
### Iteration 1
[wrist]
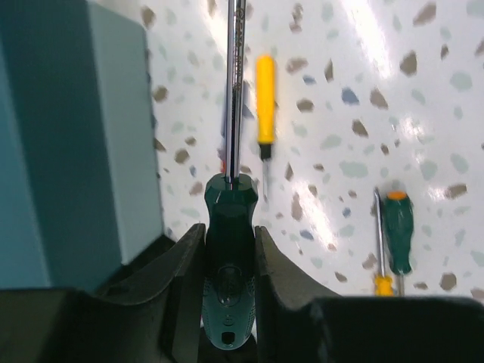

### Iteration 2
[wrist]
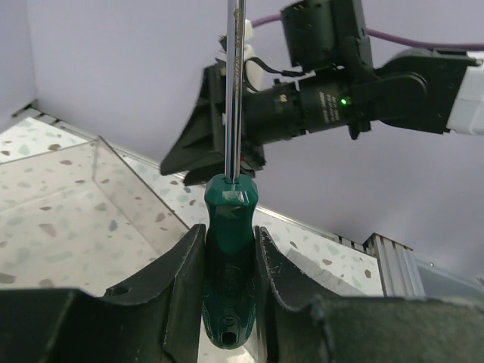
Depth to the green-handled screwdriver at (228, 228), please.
4.9 inches.
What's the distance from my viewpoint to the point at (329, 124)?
11.3 inches.
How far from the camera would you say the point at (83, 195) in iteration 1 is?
9.1 inches.
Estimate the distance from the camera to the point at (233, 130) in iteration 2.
4.7 inches.
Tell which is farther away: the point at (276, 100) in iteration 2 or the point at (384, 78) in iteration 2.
The point at (276, 100) in iteration 2.
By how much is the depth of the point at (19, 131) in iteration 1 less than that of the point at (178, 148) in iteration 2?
5.2 inches.
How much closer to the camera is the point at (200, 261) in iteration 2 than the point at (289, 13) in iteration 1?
6.2 inches.
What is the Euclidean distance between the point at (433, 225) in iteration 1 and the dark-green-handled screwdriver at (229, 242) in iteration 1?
10.2 inches.
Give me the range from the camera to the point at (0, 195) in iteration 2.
15.4 inches.
